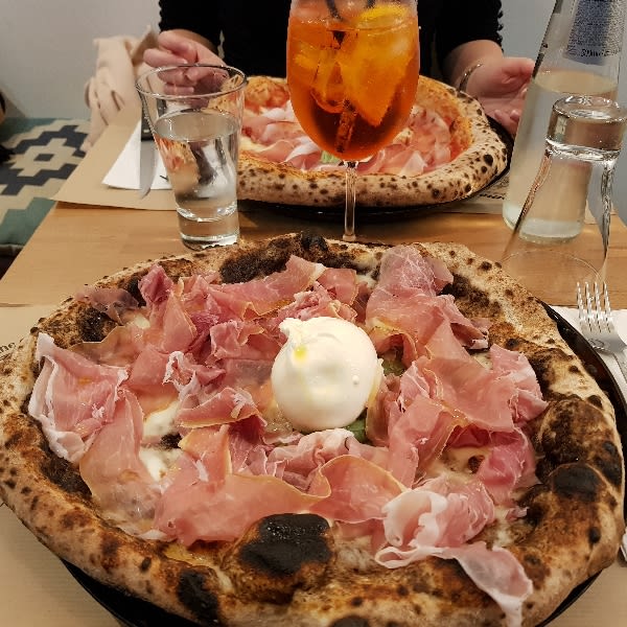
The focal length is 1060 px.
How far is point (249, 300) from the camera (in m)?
0.740
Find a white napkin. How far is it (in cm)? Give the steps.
Position in the image: (131, 167)
Opposite edges: (115, 161), (166, 178)
Size in pixels = sqrt((166 - 115)^2 + (178 - 161)^2) = 54 px
Actual size ≈ 5.1 cm
Depth = focal length * actual size / size in pixels = 1060 * 5.1 / 54 = 100.1 cm
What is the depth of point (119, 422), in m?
0.671
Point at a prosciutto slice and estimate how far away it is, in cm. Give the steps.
Position in the image: (72, 397)
Opposite edges: (49, 335), (78, 459)
Size in pixels = sqrt((78 - 49)^2 + (459 - 335)^2) = 127 px
Actual size ≈ 8.1 cm
Depth = focal length * actual size / size in pixels = 1060 * 8.1 / 127 = 67.6 cm
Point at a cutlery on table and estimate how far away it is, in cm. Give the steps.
Position in the image: (146, 157)
Opposite edges: (142, 198), (145, 115)
Size in pixels = sqrt((145 - 142)^2 + (198 - 115)^2) = 83 px
Actual size ≈ 7.9 cm
Depth = focal length * actual size / size in pixels = 1060 * 7.9 / 83 = 100.9 cm
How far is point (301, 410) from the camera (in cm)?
66.5
